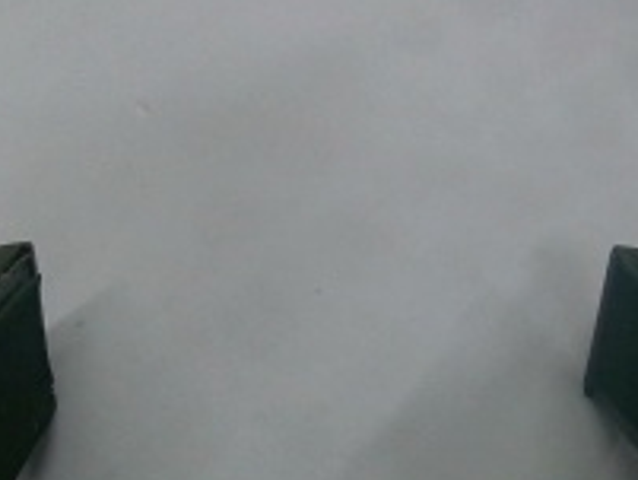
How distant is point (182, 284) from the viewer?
0.357ft

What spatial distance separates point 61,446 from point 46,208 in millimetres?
41

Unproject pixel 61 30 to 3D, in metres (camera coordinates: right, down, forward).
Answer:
(-0.049, -0.040, 0.132)

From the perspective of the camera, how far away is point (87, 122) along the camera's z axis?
12.3 cm

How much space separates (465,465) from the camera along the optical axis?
9.8cm

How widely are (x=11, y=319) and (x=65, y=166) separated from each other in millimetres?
46

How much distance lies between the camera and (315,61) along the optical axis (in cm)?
13.3

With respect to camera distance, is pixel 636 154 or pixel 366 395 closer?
pixel 366 395

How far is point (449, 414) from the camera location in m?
0.101

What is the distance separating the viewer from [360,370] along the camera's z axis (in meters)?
0.104

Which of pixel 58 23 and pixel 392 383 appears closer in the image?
pixel 392 383

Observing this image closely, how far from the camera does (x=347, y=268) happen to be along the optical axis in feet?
0.368

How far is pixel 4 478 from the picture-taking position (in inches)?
3.00

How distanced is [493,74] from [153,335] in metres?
0.079

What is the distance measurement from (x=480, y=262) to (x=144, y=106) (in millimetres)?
65

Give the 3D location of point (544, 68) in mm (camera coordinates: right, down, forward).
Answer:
(42, -32, 135)

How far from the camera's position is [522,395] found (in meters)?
0.104

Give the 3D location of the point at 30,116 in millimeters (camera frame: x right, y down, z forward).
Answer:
(-52, -22, 122)

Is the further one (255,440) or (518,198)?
(518,198)
